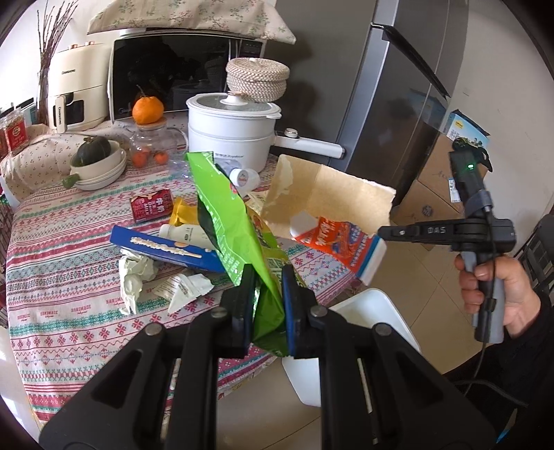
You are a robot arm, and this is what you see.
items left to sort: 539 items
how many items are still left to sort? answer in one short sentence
there are 539 items left to sort.

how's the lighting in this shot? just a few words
bright indoor light

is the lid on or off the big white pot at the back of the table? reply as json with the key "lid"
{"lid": "on"}

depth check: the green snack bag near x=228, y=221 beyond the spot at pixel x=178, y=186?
no

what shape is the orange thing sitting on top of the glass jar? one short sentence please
it's roughly round, like a ball.

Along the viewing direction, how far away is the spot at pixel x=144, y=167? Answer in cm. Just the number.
50.2

